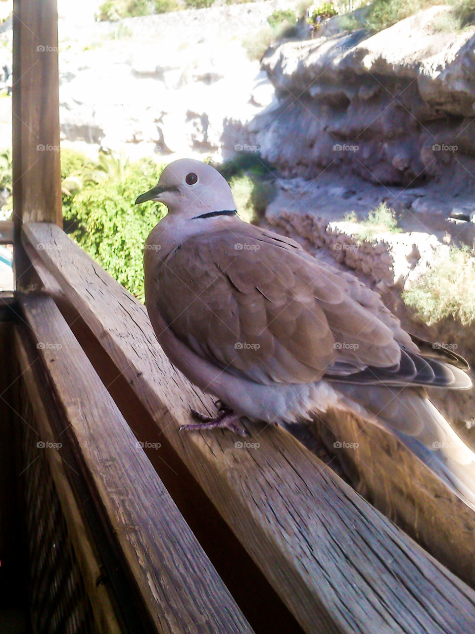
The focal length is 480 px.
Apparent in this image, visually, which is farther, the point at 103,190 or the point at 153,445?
the point at 103,190

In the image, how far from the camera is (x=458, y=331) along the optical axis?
4188mm

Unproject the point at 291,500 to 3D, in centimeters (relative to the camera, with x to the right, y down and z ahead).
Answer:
(5, 16, 42)

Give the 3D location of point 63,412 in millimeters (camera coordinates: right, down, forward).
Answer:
(-267, 147, 739)

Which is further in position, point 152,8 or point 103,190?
point 152,8

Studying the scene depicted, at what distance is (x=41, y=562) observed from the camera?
40.3 inches

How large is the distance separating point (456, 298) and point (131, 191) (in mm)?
3583

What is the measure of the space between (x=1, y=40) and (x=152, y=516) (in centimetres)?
812

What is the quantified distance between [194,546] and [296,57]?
25.0 feet

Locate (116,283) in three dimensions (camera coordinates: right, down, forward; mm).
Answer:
(-261, -73, 1033)

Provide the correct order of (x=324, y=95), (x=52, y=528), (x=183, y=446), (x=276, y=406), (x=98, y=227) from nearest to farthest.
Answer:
(x=183, y=446), (x=276, y=406), (x=52, y=528), (x=98, y=227), (x=324, y=95)

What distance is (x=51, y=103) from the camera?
4.40 feet

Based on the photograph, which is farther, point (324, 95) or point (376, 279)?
point (324, 95)

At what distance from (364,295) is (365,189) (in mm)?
5786

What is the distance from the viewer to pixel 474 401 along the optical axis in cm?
402

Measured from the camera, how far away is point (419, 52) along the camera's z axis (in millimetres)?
5934

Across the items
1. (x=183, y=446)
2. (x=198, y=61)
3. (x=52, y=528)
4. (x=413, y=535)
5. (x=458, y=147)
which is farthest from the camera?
(x=198, y=61)

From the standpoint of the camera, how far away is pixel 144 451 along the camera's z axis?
60cm

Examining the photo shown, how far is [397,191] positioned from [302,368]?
5805mm

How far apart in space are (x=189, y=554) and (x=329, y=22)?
7.70 m

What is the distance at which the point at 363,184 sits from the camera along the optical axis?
6.17 meters

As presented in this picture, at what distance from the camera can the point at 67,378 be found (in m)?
0.84

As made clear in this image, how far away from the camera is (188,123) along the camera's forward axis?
8461 mm
